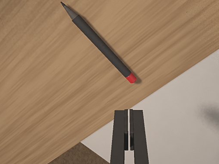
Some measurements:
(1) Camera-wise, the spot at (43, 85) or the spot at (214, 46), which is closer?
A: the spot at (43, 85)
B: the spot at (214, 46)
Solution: B: the spot at (214, 46)
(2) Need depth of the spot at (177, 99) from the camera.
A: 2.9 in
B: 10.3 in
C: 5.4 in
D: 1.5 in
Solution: B: 10.3 in
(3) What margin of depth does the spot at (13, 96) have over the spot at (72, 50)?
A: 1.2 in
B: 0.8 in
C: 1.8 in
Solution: C: 1.8 in
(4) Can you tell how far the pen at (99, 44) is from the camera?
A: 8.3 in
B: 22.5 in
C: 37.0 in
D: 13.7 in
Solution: A: 8.3 in
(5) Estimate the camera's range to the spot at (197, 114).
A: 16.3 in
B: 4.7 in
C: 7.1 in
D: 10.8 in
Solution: D: 10.8 in
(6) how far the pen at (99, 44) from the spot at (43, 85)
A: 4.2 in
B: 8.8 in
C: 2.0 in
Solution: A: 4.2 in
